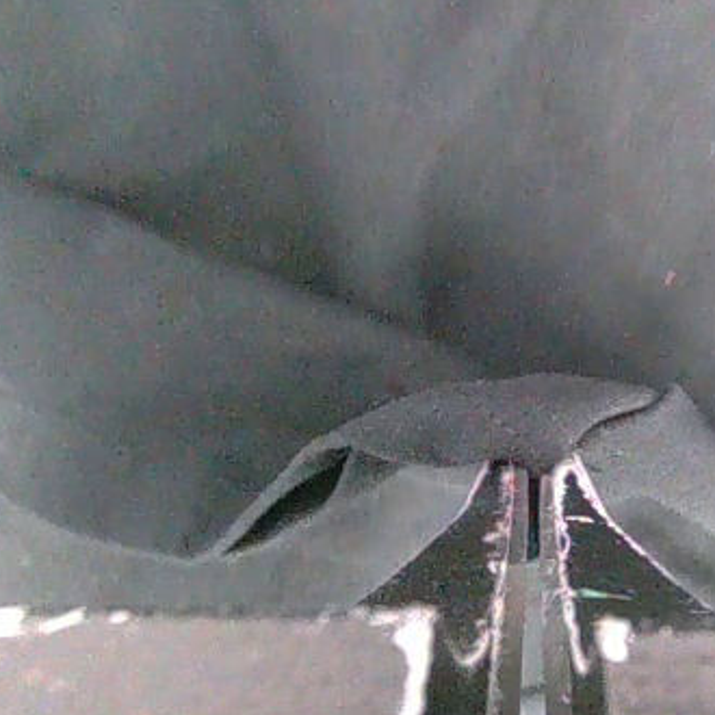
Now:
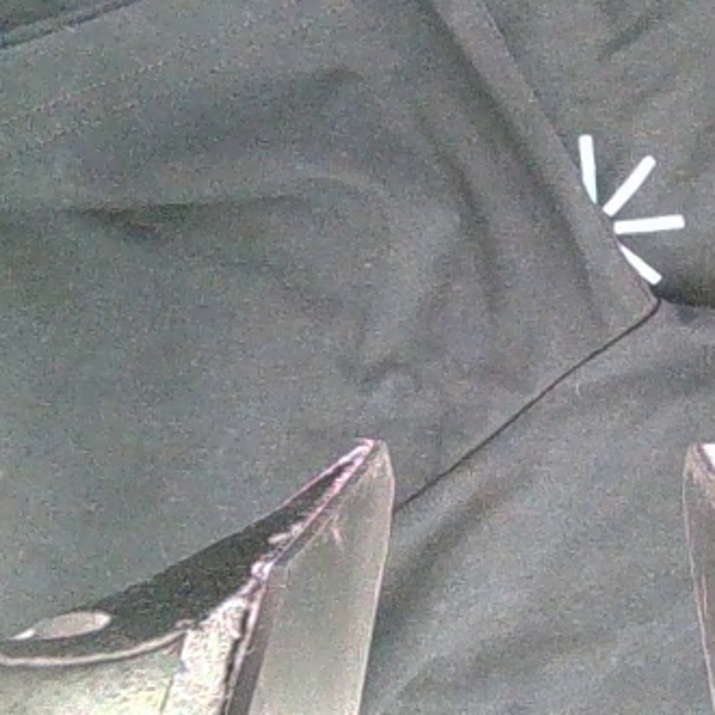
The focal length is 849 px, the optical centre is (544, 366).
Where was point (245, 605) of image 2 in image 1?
on the gripper
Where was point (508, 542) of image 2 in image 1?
hidden
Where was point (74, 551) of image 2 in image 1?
hidden
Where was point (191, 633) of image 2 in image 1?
on the gripper
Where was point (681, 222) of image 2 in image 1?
out of view
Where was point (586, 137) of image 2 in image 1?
out of view
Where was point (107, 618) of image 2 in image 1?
on the gripper
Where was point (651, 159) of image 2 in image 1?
out of view
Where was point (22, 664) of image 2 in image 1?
on the gripper
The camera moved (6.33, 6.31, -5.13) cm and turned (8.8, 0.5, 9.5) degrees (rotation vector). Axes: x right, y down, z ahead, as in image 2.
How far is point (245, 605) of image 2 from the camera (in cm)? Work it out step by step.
In image 1: it moves with the camera, so can't triangulate
Estimated depth ≈ 8.2 cm
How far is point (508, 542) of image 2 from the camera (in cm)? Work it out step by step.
In image 1: hidden, so can't triangulate
Estimated depth ≈ 26.7 cm
